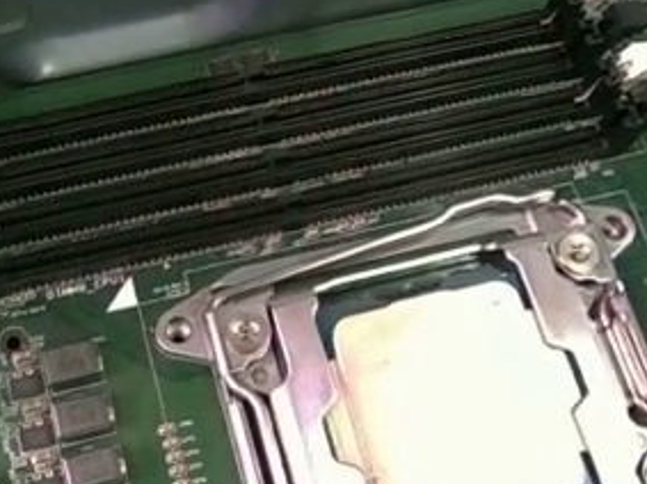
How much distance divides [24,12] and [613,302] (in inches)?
5.21

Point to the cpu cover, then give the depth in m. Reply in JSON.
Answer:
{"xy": [266, 400], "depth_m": 0.172}

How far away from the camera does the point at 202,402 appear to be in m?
0.174

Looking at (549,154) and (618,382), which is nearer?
(618,382)

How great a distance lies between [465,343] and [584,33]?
0.074 m

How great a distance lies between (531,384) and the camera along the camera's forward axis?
0.177m

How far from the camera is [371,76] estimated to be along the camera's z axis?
0.672 ft

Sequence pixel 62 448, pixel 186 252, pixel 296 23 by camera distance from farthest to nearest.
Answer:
1. pixel 296 23
2. pixel 186 252
3. pixel 62 448

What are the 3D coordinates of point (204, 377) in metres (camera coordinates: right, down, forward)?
(-0.023, 0.027, 0.176)

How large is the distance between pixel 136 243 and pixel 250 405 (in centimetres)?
4.0

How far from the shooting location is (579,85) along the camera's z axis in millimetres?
206

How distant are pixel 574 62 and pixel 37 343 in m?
0.130

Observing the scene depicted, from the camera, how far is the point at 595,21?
0.666ft

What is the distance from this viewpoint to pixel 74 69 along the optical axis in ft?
0.647

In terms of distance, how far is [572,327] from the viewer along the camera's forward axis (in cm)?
18.4

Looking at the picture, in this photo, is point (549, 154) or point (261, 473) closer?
point (261, 473)

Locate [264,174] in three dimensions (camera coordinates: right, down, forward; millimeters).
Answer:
(-13, -14, 191)

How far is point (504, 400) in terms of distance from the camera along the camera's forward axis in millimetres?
175
